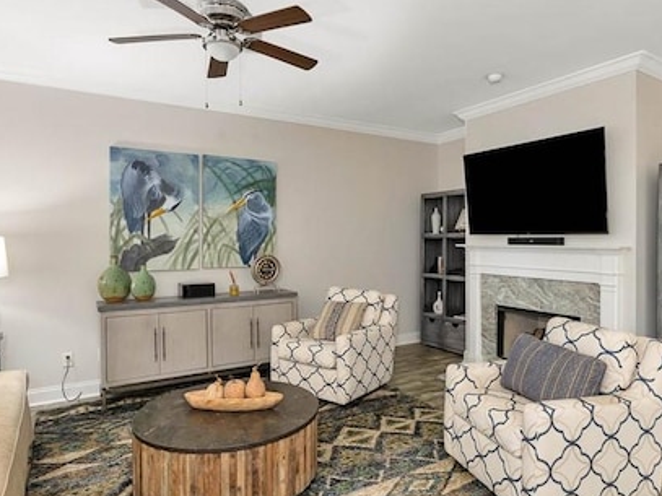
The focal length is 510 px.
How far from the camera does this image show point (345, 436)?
10.5 ft

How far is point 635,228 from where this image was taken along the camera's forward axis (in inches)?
141

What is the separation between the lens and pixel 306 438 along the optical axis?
2.43 m

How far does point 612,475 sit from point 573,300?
2.00 meters

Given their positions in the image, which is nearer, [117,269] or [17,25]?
[17,25]

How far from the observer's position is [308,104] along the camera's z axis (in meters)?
4.85

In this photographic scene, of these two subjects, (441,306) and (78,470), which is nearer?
(78,470)

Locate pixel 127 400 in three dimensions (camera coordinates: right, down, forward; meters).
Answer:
(-1.58, 1.20, 4.02)

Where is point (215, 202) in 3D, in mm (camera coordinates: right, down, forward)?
(-1044, -406, 4785)

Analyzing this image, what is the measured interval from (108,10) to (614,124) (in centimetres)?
341

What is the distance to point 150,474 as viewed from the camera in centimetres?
224

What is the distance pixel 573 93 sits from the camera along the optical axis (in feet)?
13.2

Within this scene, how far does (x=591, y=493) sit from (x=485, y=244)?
9.36 feet

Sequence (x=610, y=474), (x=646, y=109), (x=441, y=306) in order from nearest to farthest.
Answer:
(x=610, y=474), (x=646, y=109), (x=441, y=306)

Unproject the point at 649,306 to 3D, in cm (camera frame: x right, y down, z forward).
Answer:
(239, 44, 370)

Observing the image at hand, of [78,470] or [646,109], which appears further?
[646,109]

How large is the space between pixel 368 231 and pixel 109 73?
2.91 m

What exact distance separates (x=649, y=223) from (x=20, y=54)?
15.0 feet

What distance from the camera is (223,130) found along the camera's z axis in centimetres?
489

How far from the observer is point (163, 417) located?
2485 mm

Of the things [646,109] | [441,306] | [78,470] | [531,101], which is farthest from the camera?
[441,306]

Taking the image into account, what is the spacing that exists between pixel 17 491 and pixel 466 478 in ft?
6.66

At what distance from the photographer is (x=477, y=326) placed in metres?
4.86
